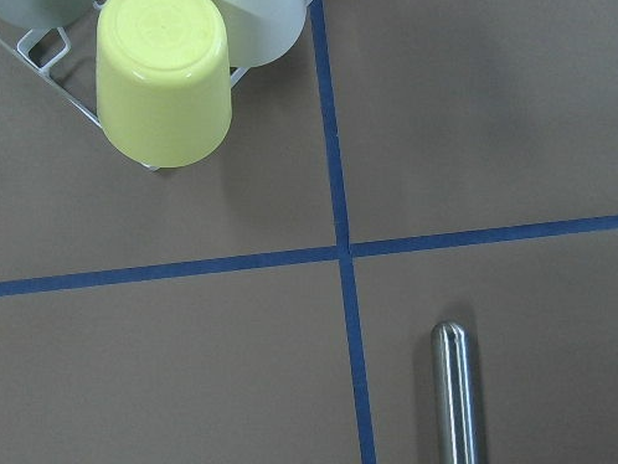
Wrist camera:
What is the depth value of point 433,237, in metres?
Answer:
0.408 metres
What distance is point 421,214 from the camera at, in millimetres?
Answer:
409 millimetres
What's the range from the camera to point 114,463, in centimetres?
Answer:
39.4 centimetres
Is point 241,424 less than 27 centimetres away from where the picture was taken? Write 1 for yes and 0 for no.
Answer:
0
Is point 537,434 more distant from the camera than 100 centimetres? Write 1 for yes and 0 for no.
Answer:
0
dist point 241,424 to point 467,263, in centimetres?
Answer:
19.2 centimetres
